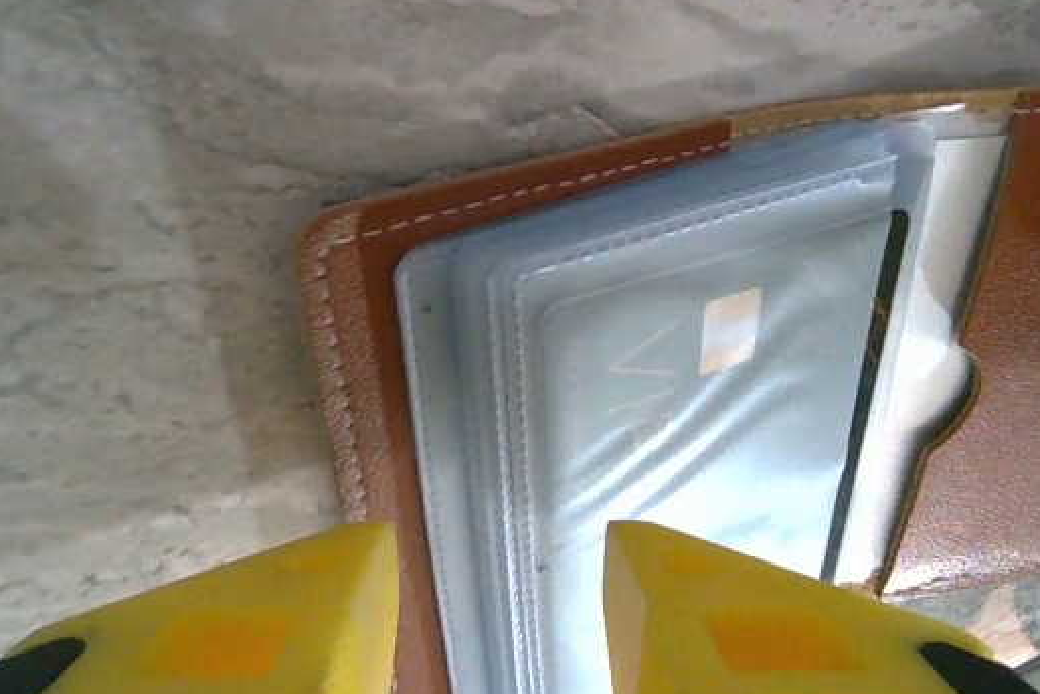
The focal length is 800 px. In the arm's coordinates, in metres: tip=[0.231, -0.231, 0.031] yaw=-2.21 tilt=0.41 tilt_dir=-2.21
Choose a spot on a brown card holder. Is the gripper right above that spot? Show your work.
Brown card holder: at (1002, 506)
Spot straight below the gripper: (468, 507)
Gap right in the picture: about 0.108 m
Gap up in the picture: about -0.036 m
Picture right, in the arm's axes = (cos(yaw), sin(yaw)) = (cos(-2.21), sin(-2.21)) = (-0.597, -0.803)
Picture up, in the arm's axes = (-sin(yaw), cos(yaw)) = (0.803, -0.597)
Move = gap right * picture right + gap up * picture up = 0.108 * (-0.597, -0.803) + (-0.036) * (0.803, -0.597) = (-0.093, -0.065) m
New position = tip + move = (0.231, -0.231) + (-0.093, -0.065) = (0.138, -0.296) m
Distance to move = sqrt((-0.093)^2 + (-0.065)^2) = 0.113 m
Lined up (within 0.02 m)? 0.113 >= 0.02, so no
